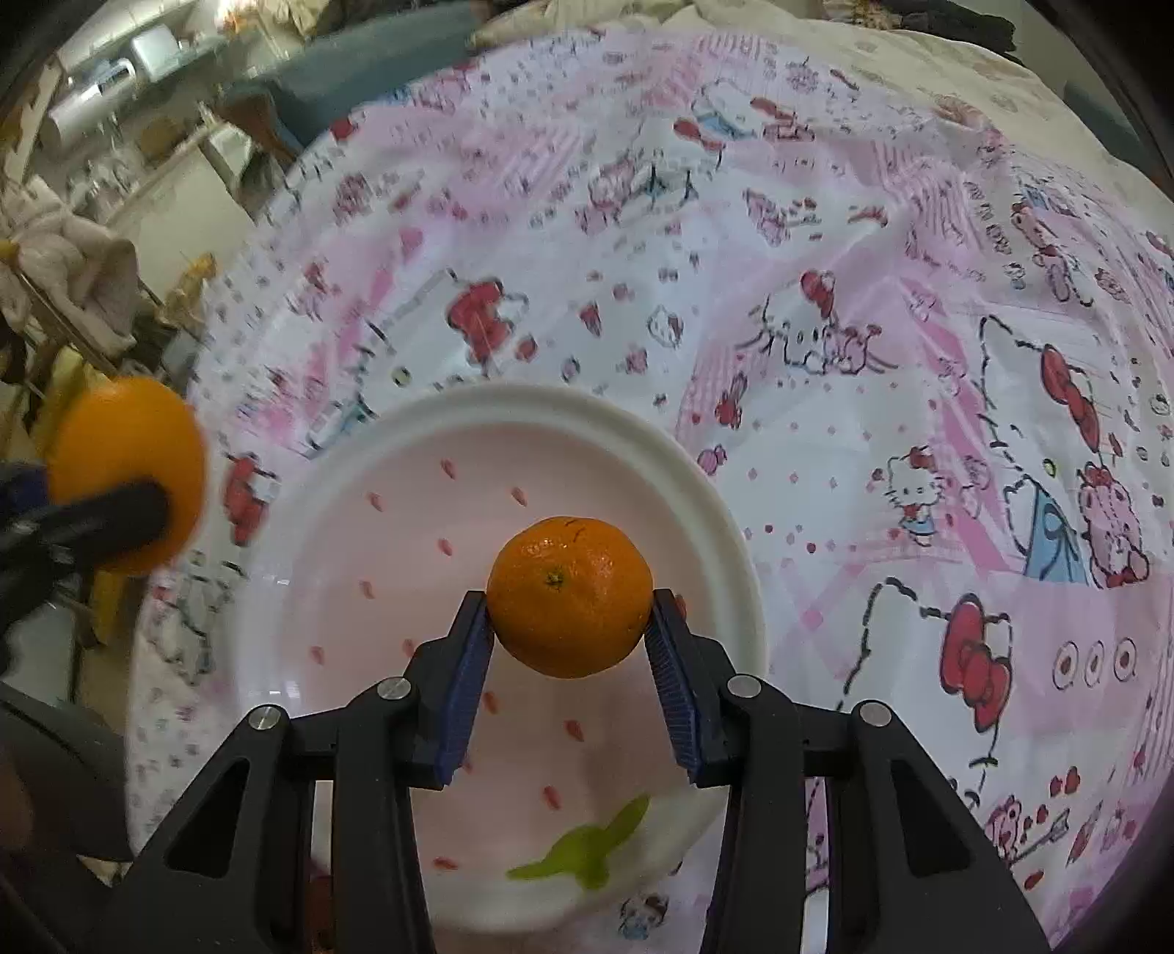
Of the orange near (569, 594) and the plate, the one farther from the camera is the plate.
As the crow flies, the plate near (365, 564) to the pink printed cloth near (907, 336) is ten inches.
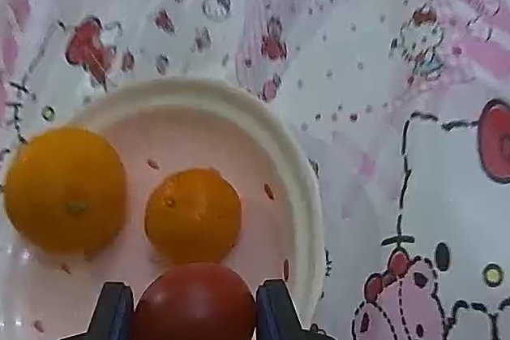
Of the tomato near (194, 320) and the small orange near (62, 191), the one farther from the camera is the small orange.
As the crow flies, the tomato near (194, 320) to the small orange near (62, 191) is five inches.
